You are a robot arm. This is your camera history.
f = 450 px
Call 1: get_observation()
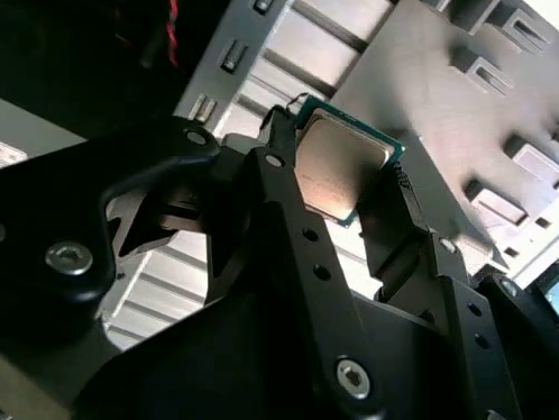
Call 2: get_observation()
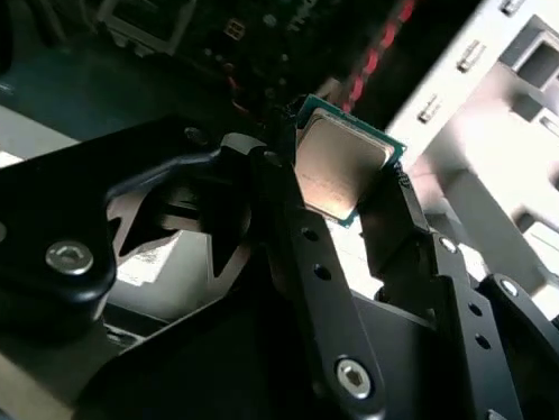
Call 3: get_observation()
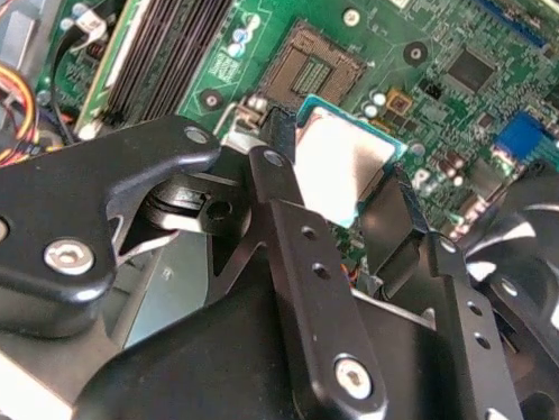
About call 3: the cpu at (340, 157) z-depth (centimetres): 14.7
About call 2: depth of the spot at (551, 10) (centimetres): 29.3
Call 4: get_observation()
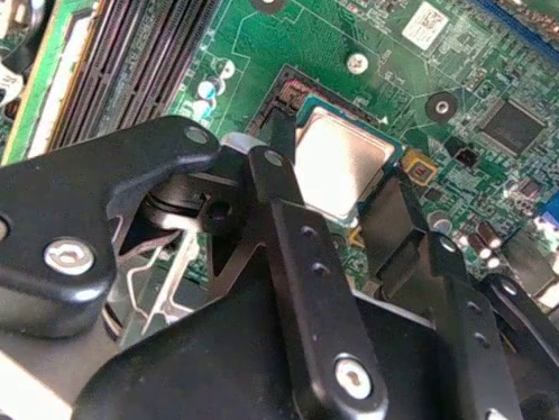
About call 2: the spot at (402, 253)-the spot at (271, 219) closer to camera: spot at (271, 219)
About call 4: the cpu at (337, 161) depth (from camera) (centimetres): 14.7
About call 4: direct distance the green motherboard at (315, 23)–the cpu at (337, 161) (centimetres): 4.9
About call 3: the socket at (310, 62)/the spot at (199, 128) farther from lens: socket at (310, 62)
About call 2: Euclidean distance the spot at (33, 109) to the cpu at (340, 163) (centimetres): 12.6
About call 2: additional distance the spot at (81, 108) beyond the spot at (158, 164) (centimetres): 10.5
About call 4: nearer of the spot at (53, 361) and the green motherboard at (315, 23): spot at (53, 361)
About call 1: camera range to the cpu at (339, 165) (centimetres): 14.4
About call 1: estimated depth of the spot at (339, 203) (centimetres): 15.2
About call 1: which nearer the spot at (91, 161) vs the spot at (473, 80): spot at (91, 161)
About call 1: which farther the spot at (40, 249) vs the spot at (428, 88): spot at (428, 88)
